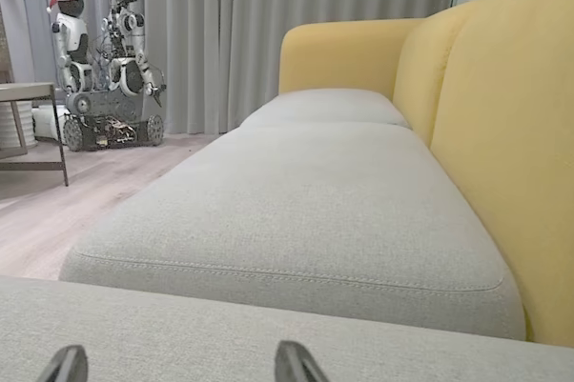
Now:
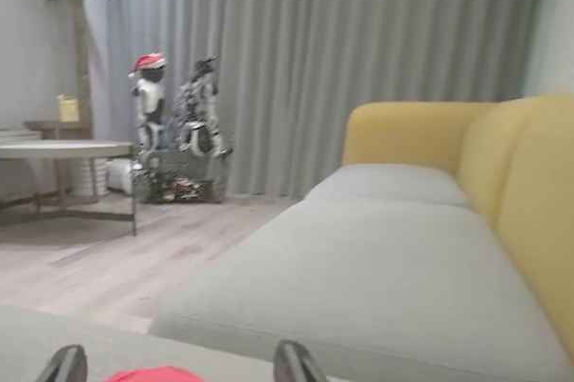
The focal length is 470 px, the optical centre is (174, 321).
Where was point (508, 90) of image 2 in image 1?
[439, 7]
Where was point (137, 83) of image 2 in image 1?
[56, 18]
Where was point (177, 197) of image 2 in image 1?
[112, 142]
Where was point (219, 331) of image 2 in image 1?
[133, 270]
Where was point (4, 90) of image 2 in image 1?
out of view
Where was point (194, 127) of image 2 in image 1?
[122, 63]
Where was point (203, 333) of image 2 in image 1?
[116, 274]
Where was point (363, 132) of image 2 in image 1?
[297, 57]
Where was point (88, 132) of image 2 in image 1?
[6, 76]
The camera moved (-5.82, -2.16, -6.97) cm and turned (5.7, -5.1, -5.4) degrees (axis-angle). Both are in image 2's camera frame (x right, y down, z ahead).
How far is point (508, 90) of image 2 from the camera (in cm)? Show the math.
In image 1: (439, 7)
Lens distortion: too large to triangulate
Depth by eye ≈ 291.3 cm
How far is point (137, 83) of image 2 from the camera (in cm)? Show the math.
In image 1: (56, 18)
Lens distortion: small
Without the rotation = (56, 18) rotated by (-5.7, 5.1, 5.4) degrees = (130, 77)
Disparity in x = 130 − 137 = -7 px, too small to triangulate
Depth by eye ≈ 357.6 cm
